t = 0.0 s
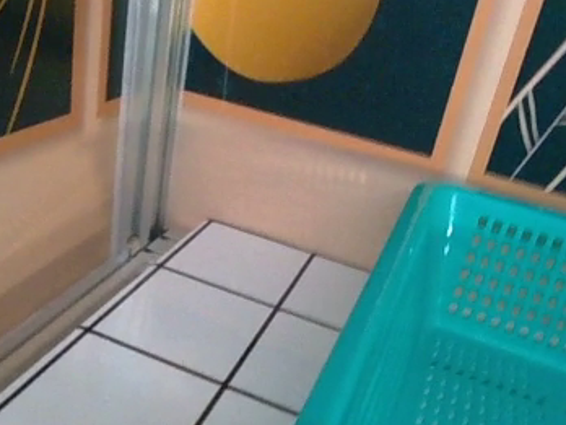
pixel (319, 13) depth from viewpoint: 49.9 centimetres
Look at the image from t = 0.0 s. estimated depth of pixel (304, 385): 40.8 centimetres
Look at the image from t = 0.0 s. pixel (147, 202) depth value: 58.3 centimetres
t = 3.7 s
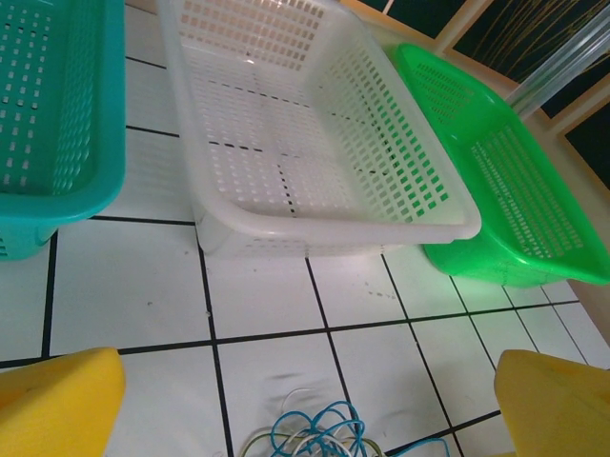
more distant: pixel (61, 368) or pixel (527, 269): Pixel (527, 269)
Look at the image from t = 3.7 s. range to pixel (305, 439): 25.1 centimetres
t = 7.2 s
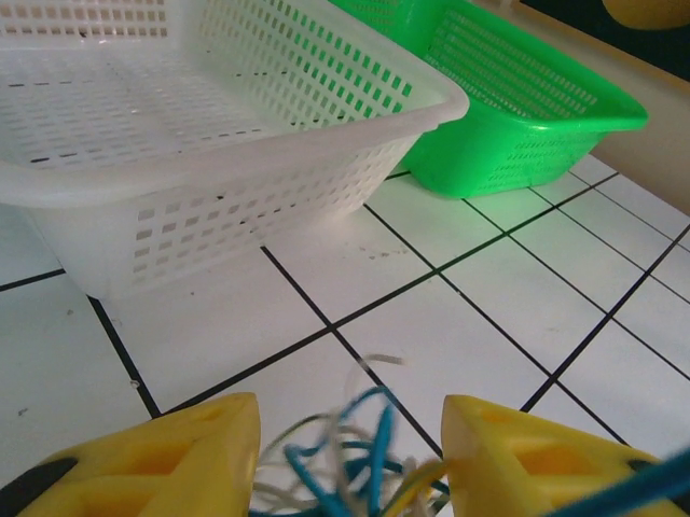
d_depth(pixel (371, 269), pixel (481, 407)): 20.3 centimetres
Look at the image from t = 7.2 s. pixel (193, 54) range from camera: 41.6 centimetres
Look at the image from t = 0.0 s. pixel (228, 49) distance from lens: 53.2 centimetres
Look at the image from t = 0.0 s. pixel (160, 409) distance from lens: 36.5 centimetres
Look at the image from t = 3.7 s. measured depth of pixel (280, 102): 46.5 centimetres
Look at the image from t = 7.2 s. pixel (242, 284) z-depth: 24.7 centimetres
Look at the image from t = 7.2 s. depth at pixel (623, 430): 24.7 centimetres
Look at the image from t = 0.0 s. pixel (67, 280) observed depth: 51.8 centimetres
